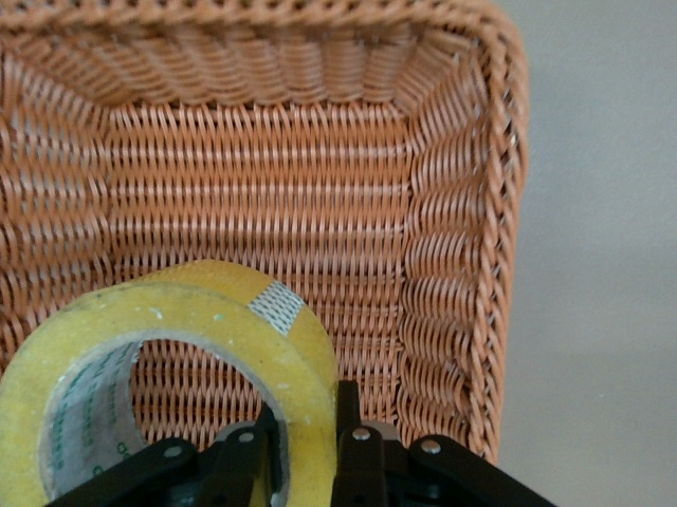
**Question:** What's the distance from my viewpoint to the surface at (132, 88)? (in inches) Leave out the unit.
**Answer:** 8.3

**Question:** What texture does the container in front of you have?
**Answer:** Woven, like wicker

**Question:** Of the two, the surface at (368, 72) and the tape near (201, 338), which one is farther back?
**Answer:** surface at (368, 72)

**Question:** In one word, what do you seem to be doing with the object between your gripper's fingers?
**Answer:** Grasping

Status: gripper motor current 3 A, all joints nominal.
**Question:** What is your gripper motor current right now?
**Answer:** 3 A

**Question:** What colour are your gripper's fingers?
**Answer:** Your gripper's fingers are black.

